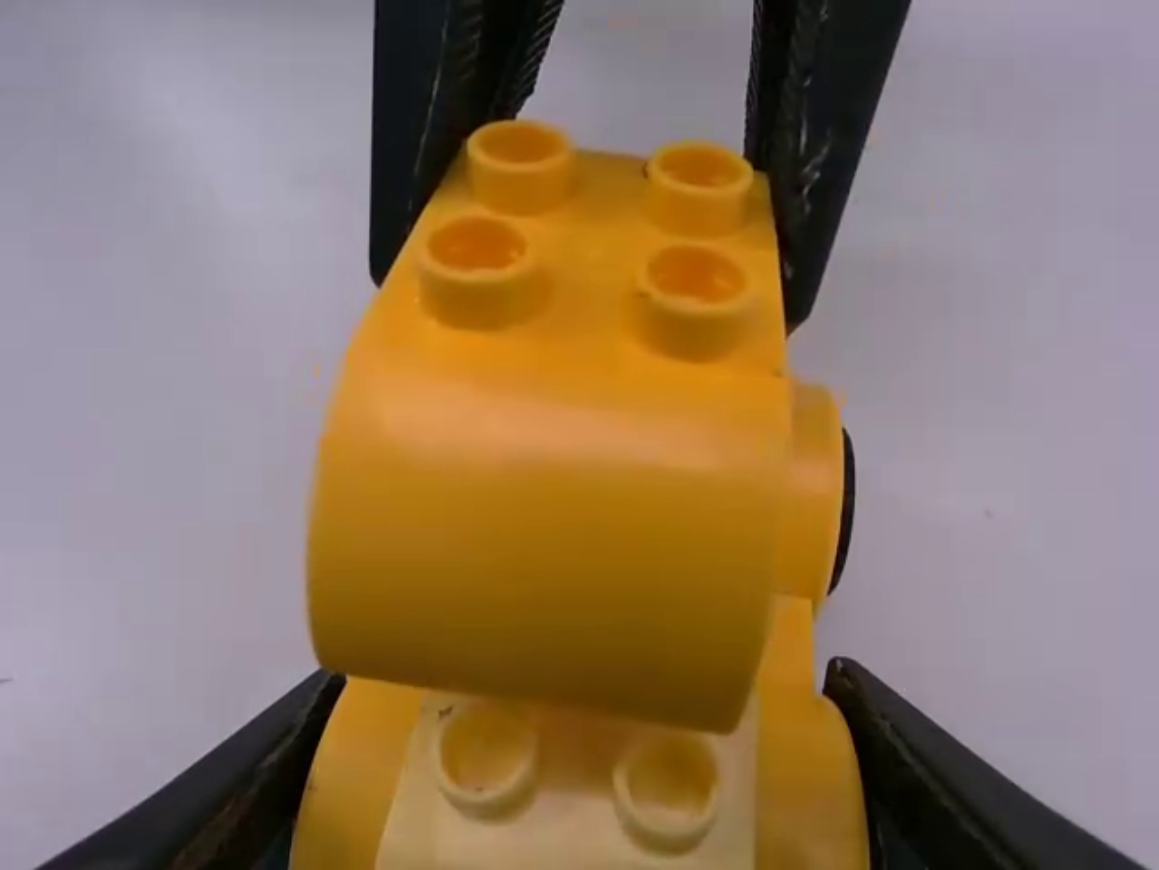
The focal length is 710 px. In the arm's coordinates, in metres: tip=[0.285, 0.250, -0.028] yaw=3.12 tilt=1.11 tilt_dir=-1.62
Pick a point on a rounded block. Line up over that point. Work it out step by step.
Rounded block: pixel (545, 510)
Where the gripper would land: (586, 704)
Error right in the picture ≈ -0.006 m
Error up in the picture ≈ -0.003 m
Picture right, in the arm's axes = (cos(yaw), sin(yaw)) = (cos(3.12), sin(3.12)) = (-1.000, 0.022)
Picture up, in the arm's axes = (-sin(yaw), cos(yaw)) = (-0.022, -1.000)
Move = error right × picture right + error up × picture up = -0.006 × (-1.000, 0.022) + (-0.003) × (-0.022, -1.000) = (0.006, 0.003) m
New position = tip + move = (0.285, 0.250) + (0.006, 0.003) = (0.291, 0.253) m
Length of the move = √(0.006² + 0.003²) = 0.007 m
Already lined up (within 0.02 m)? 0.007 < 0.02, so yes
